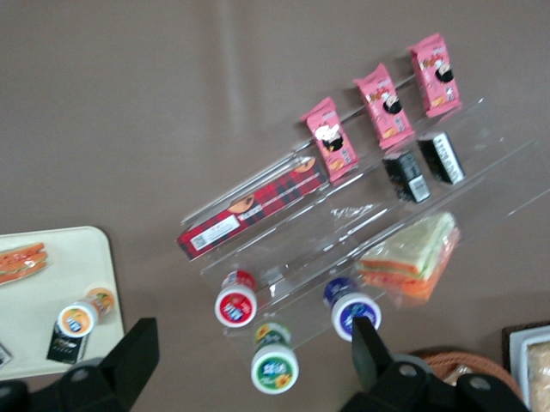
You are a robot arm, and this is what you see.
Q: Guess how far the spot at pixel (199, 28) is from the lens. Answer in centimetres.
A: In this image, the depth of the spot at pixel (199, 28) is roughly 55.5 centimetres.
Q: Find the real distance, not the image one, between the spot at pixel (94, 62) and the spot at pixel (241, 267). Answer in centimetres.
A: In the real scene, the spot at pixel (94, 62) and the spot at pixel (241, 267) are separated by 43.2 centimetres, point to point.
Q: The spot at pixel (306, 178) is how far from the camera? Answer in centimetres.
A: Looking through the camera, the spot at pixel (306, 178) is about 48.2 centimetres away.
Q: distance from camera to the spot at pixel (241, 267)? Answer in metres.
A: In camera coordinates, the spot at pixel (241, 267) has a depth of 0.607 metres.
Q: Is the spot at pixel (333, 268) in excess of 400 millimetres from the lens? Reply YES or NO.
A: YES
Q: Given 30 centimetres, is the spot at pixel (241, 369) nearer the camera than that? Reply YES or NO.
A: NO
